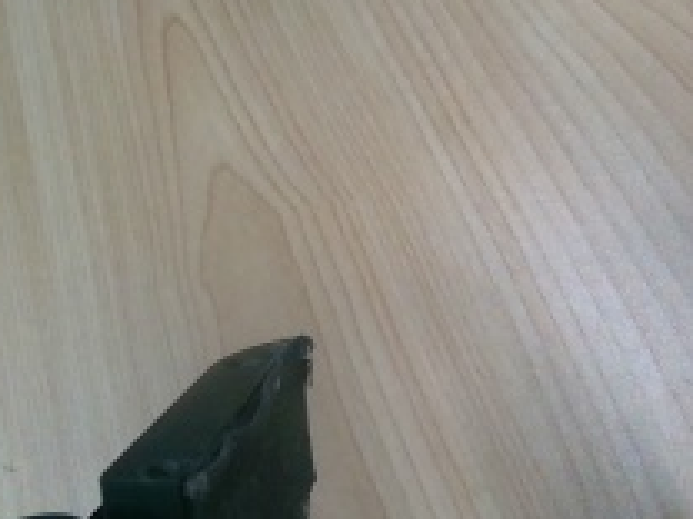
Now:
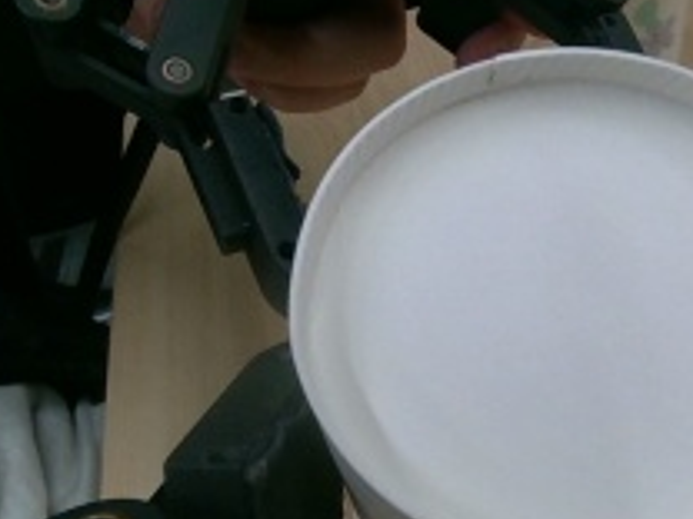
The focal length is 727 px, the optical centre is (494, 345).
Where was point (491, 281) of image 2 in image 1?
out of view
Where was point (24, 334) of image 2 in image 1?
out of view
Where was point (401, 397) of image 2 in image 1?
out of view
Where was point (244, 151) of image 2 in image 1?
moved
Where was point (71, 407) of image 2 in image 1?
out of view
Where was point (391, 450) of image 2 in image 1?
moved
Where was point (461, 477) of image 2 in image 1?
out of view
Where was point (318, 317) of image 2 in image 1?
moved
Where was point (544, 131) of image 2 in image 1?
out of view
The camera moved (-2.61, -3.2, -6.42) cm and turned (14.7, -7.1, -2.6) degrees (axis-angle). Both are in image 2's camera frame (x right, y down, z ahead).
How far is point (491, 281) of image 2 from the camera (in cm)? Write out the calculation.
Same point in image 1: out of view, so can't triangulate
Estimated depth ≈ 7.8 cm
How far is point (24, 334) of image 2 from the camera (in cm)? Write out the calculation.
Same point in image 1: out of view, so can't triangulate
Estimated depth ≈ 34.0 cm
